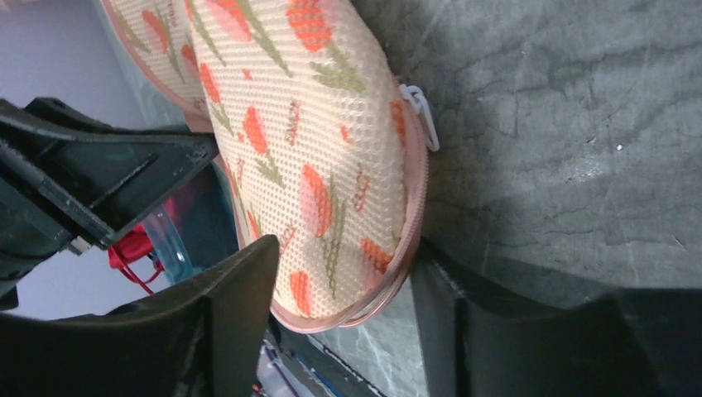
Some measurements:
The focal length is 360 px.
lens-to-spot at (142, 108) distance: 0.62 m
lens-to-spot at (536, 259) distance: 0.11 m
the spot at (210, 190) depth from viewpoint: 0.39 m
real distance the spot at (468, 184) to the spot at (367, 236): 0.04 m
which farther the spot at (530, 110) or the spot at (367, 236): The spot at (367, 236)
the spot at (651, 145) depth: 0.08 m
range the spot at (536, 259) to the spot at (142, 108): 0.69 m
